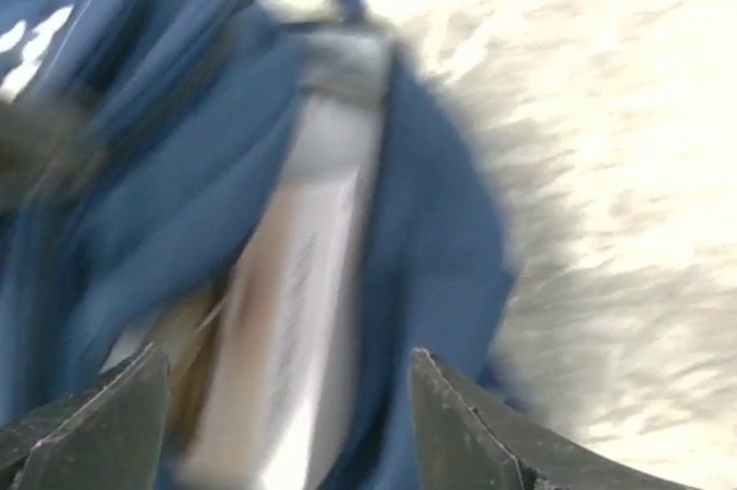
the student bag at column 440, row 226 offset from gripper (L/R): right 6 cm
distance from fingertips to the pale flat box at column 296, row 306: 10 cm
the student bag at column 440, row 226 forward separation from fingertips along the gripper's axis: 12 cm
